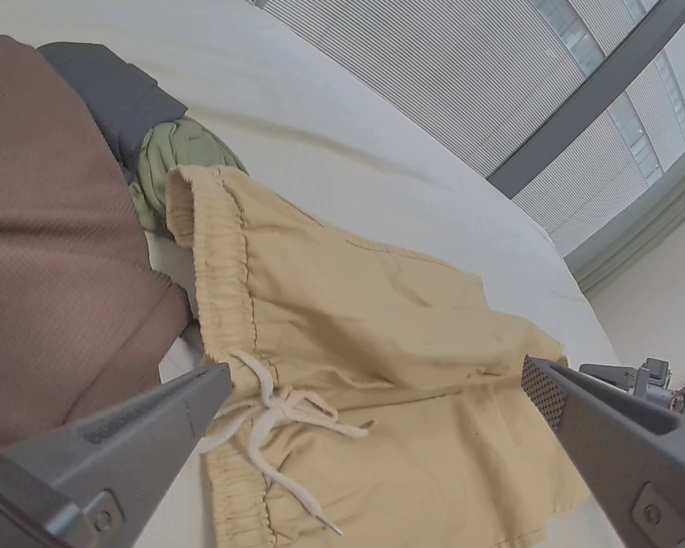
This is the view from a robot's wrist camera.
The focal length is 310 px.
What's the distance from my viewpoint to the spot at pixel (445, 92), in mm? Approximately 1090 mm.
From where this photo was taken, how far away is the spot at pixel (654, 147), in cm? That's 109.5 cm.
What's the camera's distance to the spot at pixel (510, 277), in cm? Approximately 63.1 cm.
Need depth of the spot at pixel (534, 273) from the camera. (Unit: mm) The camera is 783 mm from the spot at pixel (534, 273).
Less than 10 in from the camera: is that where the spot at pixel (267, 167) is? Nope.
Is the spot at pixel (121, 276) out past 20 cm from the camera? Nope.
